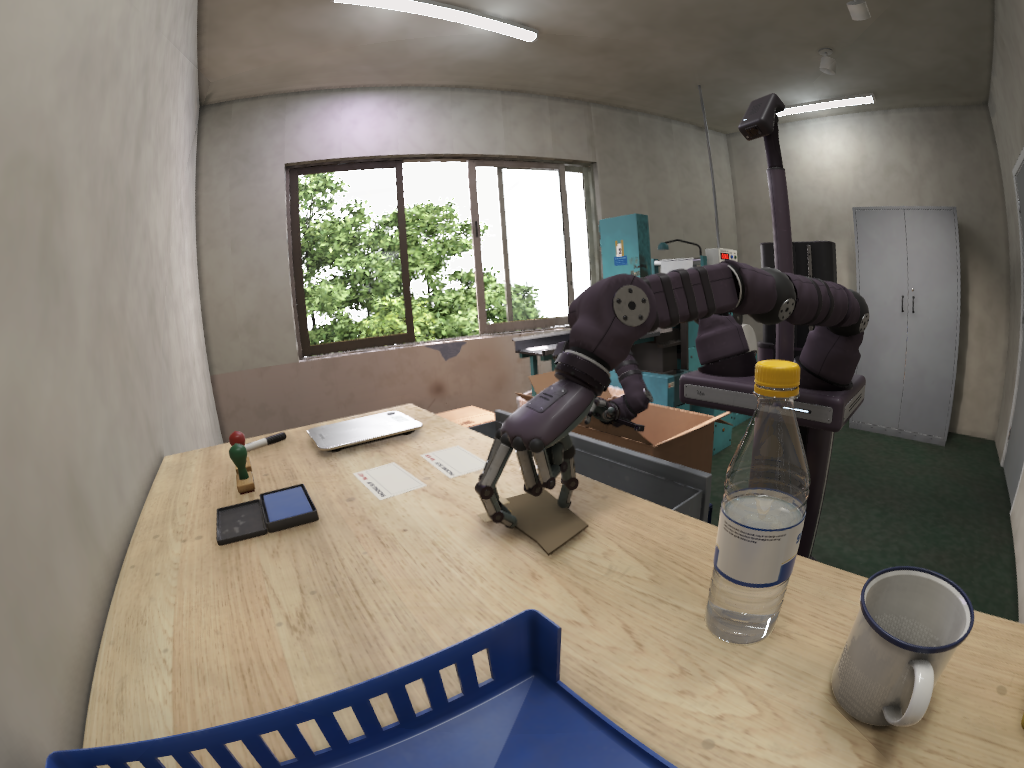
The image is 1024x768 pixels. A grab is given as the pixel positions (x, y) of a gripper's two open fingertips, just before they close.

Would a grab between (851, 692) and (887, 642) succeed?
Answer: Yes

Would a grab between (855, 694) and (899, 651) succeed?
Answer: Yes

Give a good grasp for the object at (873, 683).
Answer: [[835, 632], [939, 690]]

